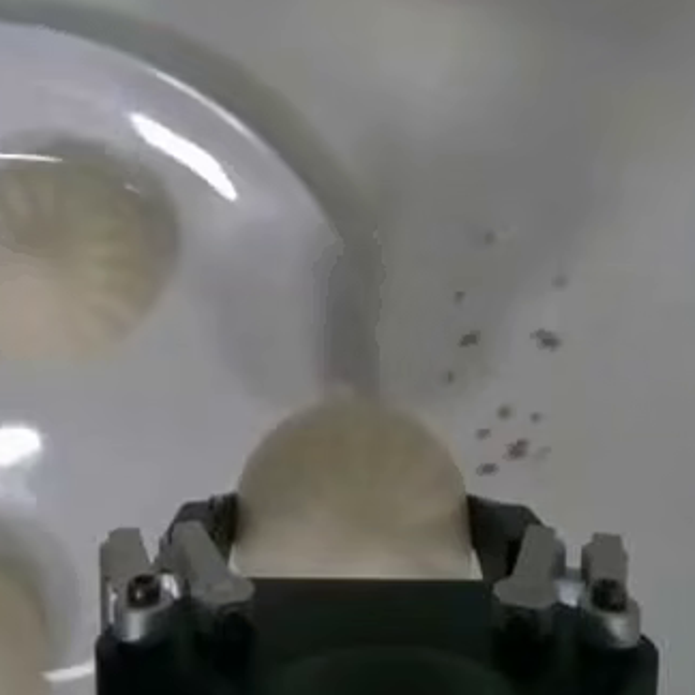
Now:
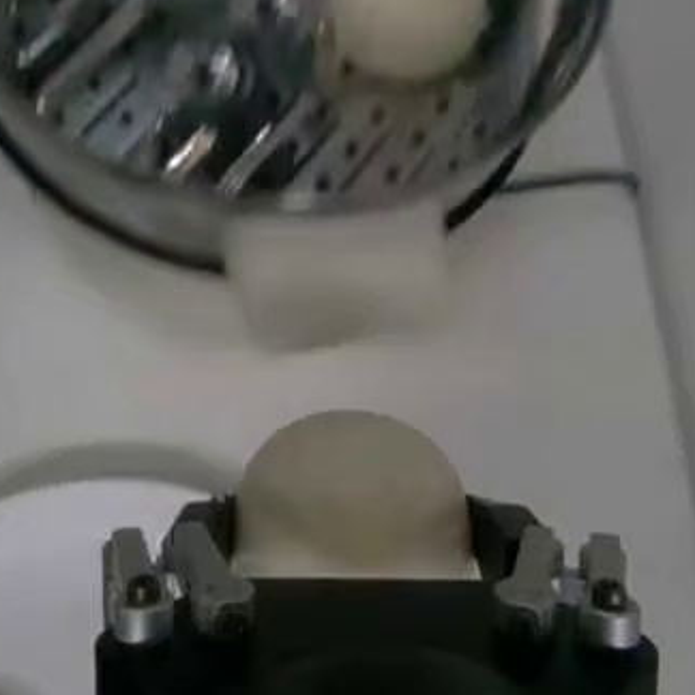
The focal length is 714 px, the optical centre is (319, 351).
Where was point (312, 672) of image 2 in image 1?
on the gripper
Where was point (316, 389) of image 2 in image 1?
[408, 41]
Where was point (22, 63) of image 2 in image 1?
out of view
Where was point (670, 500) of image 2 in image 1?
out of view
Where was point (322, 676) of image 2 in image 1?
on the gripper
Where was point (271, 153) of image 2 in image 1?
out of view
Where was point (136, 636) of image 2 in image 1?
on the gripper
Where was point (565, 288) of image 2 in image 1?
out of view
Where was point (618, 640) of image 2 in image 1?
on the gripper
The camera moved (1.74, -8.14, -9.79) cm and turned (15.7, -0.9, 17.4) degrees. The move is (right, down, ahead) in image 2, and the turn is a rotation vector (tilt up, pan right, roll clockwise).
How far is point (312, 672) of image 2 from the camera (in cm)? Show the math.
Same point in image 1: it moves with the camera, so can't triangulate
Depth ≈ 13.1 cm
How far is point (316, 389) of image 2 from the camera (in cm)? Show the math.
Same point in image 1: (408, 41)
Lens distortion: small
With the camera's turn undone = (408, 41) rotated by (-15.7, 0.9, -17.4) degrees = (351, 238)
Disparity in y = 238 − 389 = -151 px
Pixels from centre = 238 − 351 = -113 px
Depth = (focal length × move down − pixels from centre × move ahead) ÷ disparity = (714 × (-8.14) − (-113) × (-9.79)) ÷ (-151) = (-5811.96 − 1106.27) ÷ (-151) = -6918.23 ÷ (-151) = 45.8 cm
